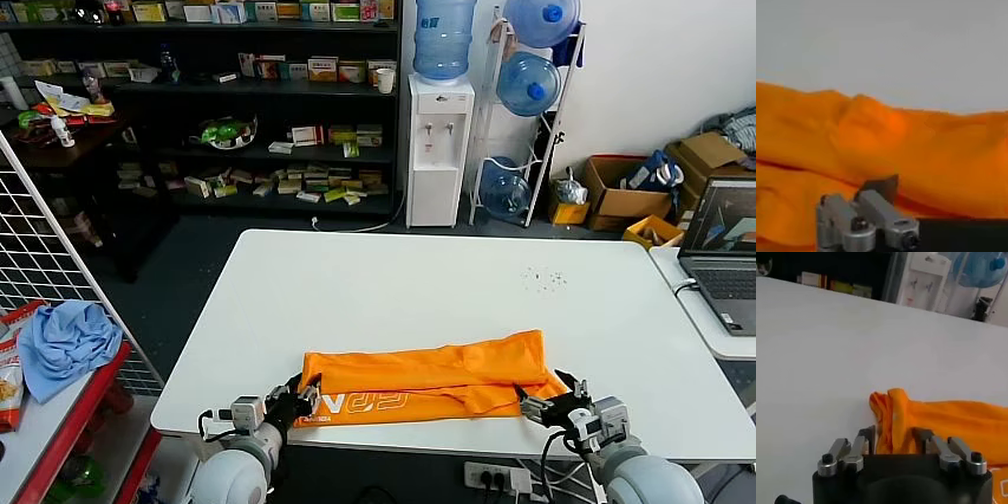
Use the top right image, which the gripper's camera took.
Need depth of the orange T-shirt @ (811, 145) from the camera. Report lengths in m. ~0.337 metres
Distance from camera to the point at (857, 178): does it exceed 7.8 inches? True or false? true
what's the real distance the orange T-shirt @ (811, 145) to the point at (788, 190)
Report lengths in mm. ~49 millimetres
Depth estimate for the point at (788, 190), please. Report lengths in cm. ~30.0 centimetres
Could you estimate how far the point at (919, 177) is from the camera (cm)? ~30.7 centimetres
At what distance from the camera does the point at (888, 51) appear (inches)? ~18.1 inches
